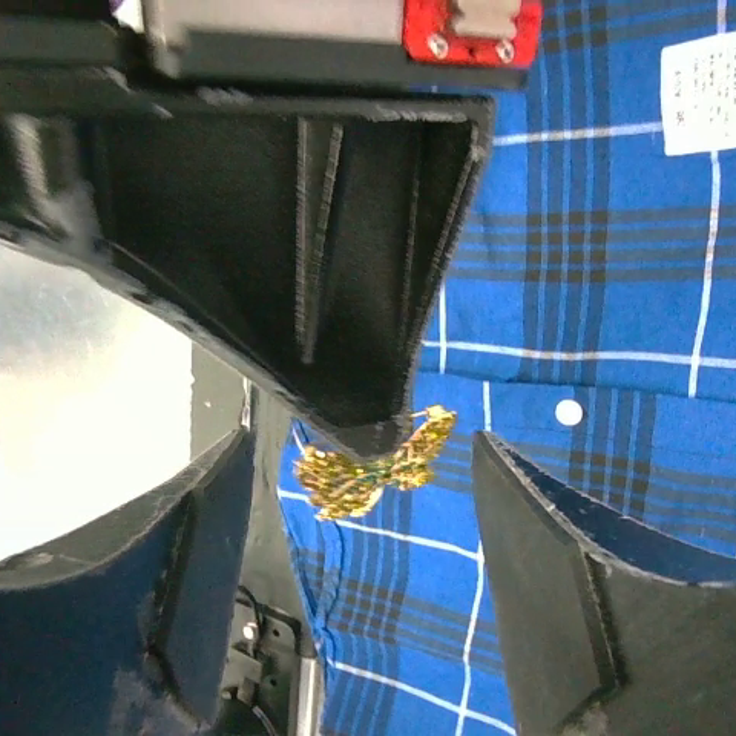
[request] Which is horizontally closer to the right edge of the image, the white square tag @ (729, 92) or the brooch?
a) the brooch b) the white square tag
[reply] b) the white square tag
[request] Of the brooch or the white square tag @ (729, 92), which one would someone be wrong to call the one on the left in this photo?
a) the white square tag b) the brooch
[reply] a) the white square tag
